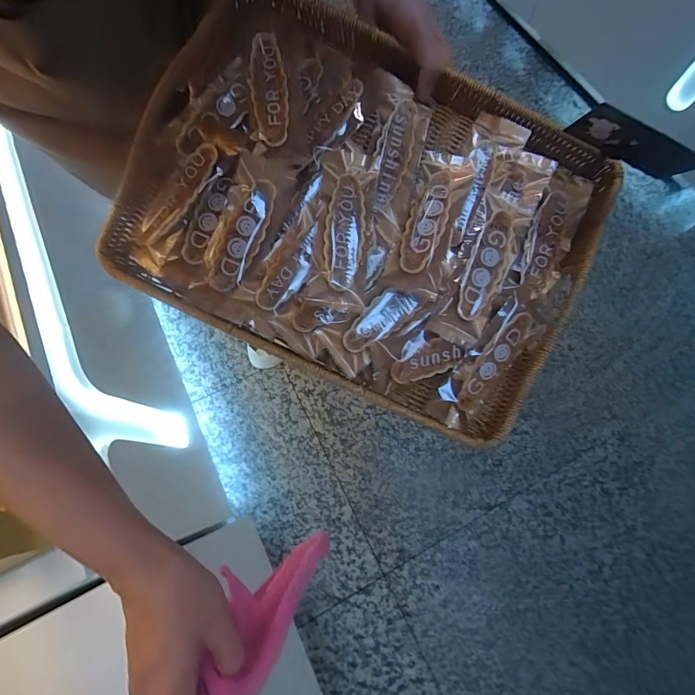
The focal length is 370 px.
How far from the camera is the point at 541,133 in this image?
13.67 inches

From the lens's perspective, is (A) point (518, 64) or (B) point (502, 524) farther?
(A) point (518, 64)

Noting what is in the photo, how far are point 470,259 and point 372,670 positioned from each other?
972mm

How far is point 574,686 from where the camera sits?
33.14 inches

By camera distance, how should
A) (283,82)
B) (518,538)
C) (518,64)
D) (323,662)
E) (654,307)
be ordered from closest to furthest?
(283,82), (323,662), (518,538), (654,307), (518,64)

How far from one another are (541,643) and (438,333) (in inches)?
38.40

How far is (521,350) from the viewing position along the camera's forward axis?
0.351m

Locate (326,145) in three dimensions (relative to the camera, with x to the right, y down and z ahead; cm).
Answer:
(-1.9, -18.7, 33.9)

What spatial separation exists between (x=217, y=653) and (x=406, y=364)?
259mm

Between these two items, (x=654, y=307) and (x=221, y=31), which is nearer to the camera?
(x=221, y=31)

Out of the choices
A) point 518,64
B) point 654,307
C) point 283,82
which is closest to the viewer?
point 283,82

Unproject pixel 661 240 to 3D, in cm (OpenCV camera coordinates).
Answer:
(107.1, -36.6, 125.1)

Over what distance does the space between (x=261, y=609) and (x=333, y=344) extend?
234 millimetres

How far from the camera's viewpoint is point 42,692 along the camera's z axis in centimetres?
34.2

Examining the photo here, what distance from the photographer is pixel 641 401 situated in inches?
40.65

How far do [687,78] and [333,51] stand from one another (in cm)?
148.0

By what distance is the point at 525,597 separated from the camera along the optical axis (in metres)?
0.893

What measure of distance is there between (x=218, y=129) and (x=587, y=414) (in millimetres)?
1141

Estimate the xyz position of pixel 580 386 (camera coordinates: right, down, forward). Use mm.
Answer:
(667, 112, 1048)

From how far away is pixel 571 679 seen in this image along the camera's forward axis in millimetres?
847

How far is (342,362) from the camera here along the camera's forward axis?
1.060ft

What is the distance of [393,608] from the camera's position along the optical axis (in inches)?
34.67

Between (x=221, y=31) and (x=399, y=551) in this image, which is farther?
(x=399, y=551)
